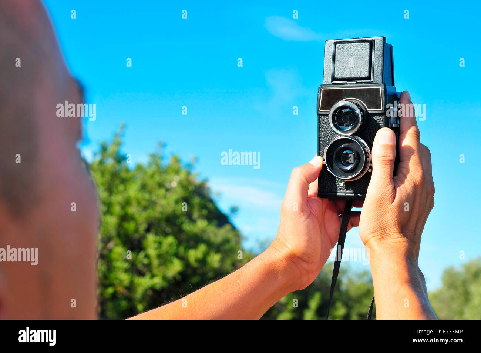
[request] Measure the straight-line distance from the focusing ring at [365, 161] to the camera top lens at [346, 117]. Report lengths in inches. No need to be exact.
[reply] roughly 2 inches
[request] Estimate the true distance between the vintage twin lens reflex camera at [354, 113] and the lens barrel at [347, 157]. Report lengths in inches. No need to be exact.
[reply] roughly 2 inches
[request] how far away is the vintage twin lens reflex camera at [354, 113] from the camera in this shot
Report lengths in inches. No need to be exact.
[reply] roughly 25 inches
[request] Can you measure point [411, 183] to point [413, 141] in inches? No need to be exact.
[reply] roughly 2 inches
[request] What's the range from the camera to point [413, 141] in inches? No need to be exact.
[reply] roughly 24 inches
[request] How far does the lens barrel at [347, 157] lie from the point of view of this shot in inches? No need to be exact.
[reply] roughly 26 inches
[request] Is the camera top lens at [346, 117] more distant from the camera than 12 inches? Answer yes or no.
[reply] yes
[request] The focusing ring at [365, 161] is how far from the camera in inches? No need to be exact.
[reply] roughly 25 inches
